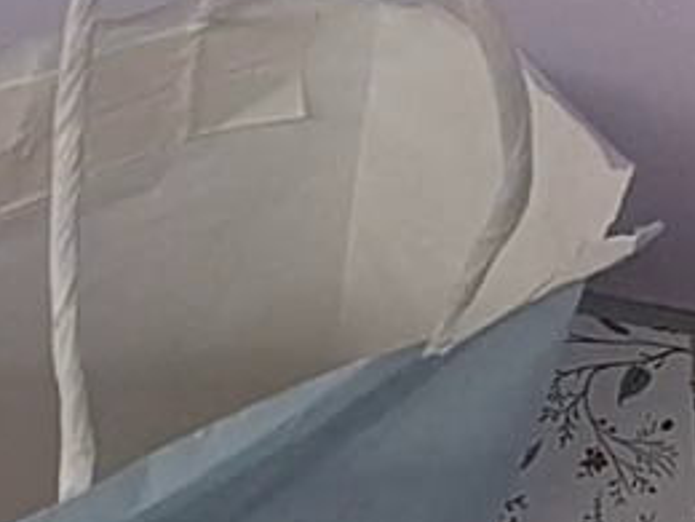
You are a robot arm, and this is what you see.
Operator: how far away is the spot at pixel column 255, row 389 from the camera in this shot
[millimeters]
Robot: 363 millimetres
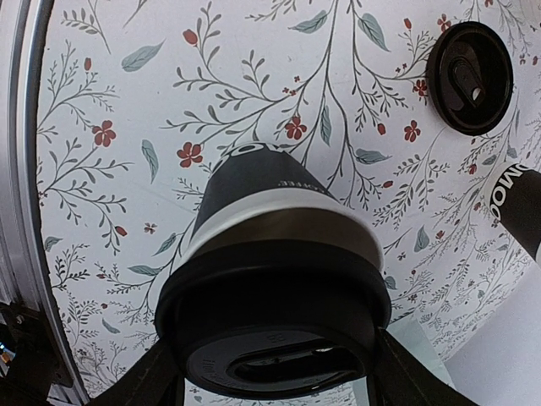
Operator: how far away is the spot at pixel column 425, row 310 from the camera in this shot
[millimeters]
Robot: 342 millimetres
